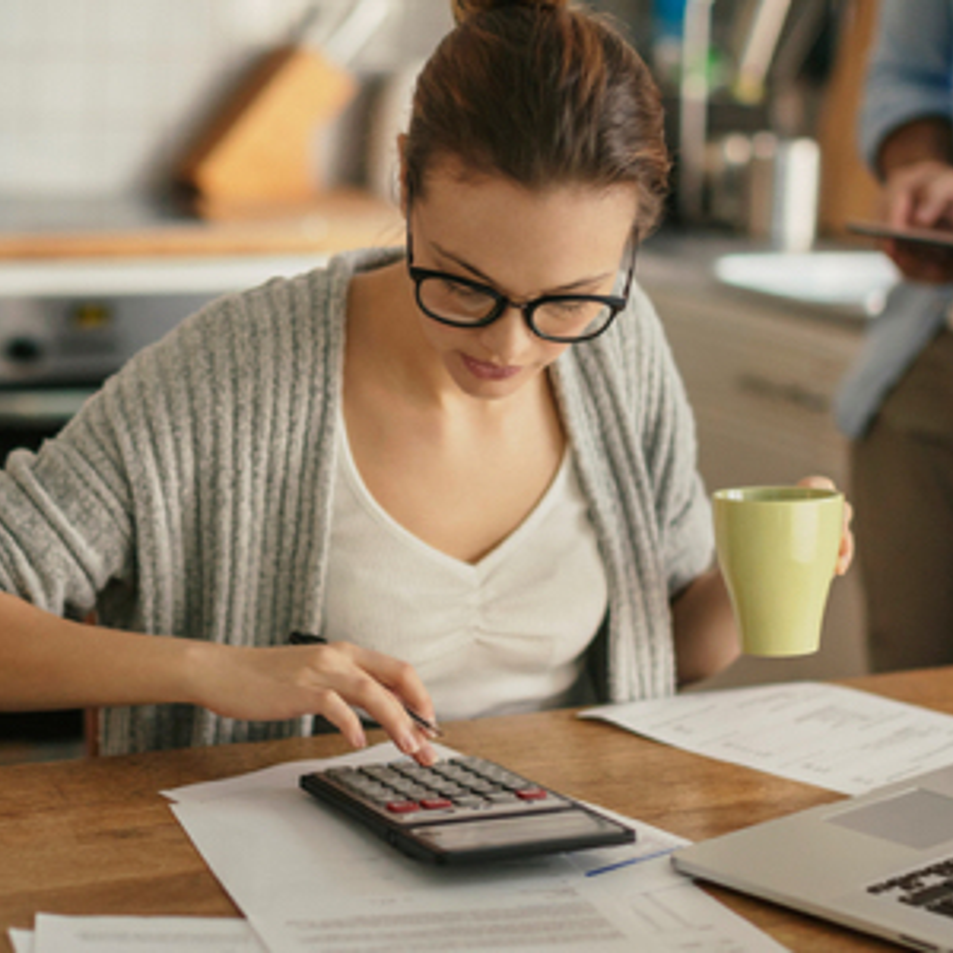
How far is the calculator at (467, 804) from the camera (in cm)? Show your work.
Endpoints: (299, 781), (635, 838)
True size ≈ 20.3 cm
Size in pixels = √((635 - 299)² + (838 - 781)²) = 341 px
Focal length ≈ 1670 px
Distance = focal length × true size / size in pixels = 1670 × 20.3 / 341 = 99.4 cm
